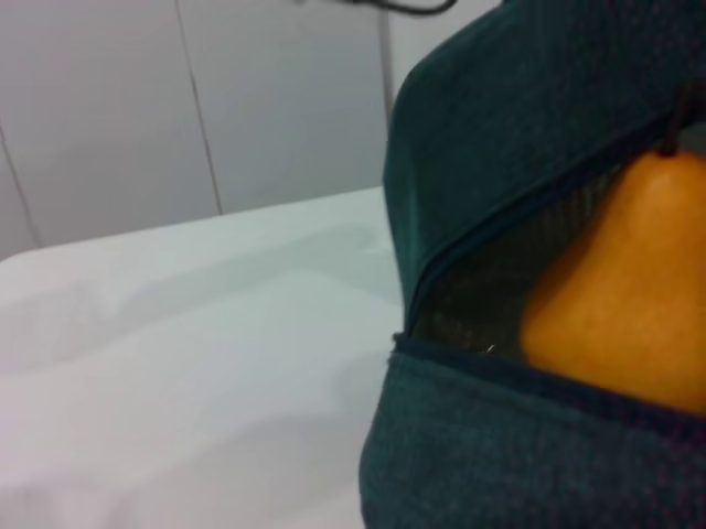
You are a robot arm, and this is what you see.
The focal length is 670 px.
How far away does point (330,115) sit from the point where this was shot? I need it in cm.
It's 135.9 cm away.
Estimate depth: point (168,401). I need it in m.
About 0.405 m.
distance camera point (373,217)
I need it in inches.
Around 25.3 in.
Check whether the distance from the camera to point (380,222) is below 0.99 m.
yes
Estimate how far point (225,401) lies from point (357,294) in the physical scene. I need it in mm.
Somewhere around 147 mm.
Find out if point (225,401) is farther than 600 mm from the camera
no
